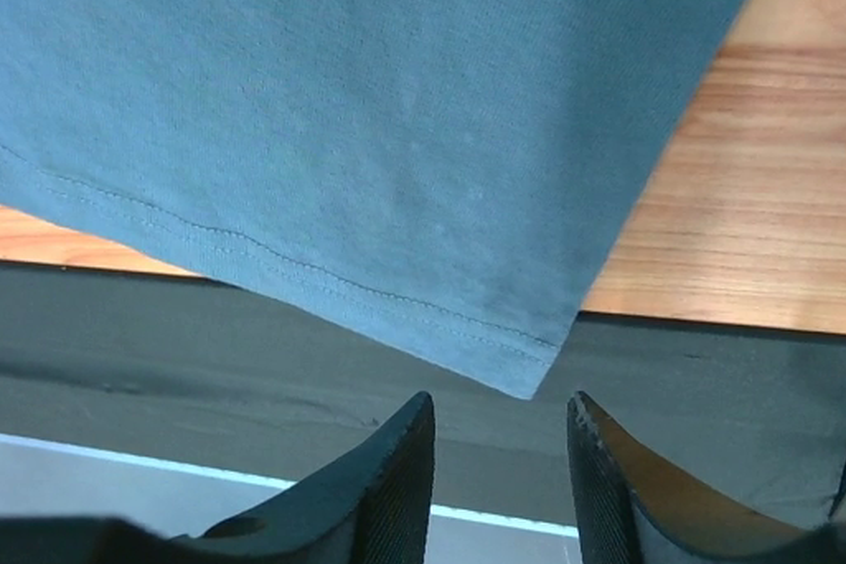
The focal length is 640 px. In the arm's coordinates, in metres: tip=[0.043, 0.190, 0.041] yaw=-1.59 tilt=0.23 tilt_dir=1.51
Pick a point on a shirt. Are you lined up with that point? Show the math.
Shirt: pixel (385, 112)
Where the gripper would land: (526, 327)
Gap right in the picture ≈ -0.031 m
Gap up in the picture ≈ 0.057 m
Picture right, in the arm's axes = (cos(yaw), sin(yaw)) = (cos(-1.59), sin(-1.59)) = (-0.019, -1.000)
Picture up, in the arm's axes = (-sin(yaw), cos(yaw)) = (1.000, -0.019)
Move = gap right × picture right + gap up × picture up = -0.031 × (-0.019, -1.000) + 0.057 × (1.000, -0.019) = (0.058, 0.030) m
New position = tip + move = (0.043, 0.190) + (0.058, 0.030) = (0.101, 0.220) m
Distance to move = √(0.058² + 0.030²) = 0.065 m
Lined up (within 0.02 m)? 0.065 ≥ 0.02, so no
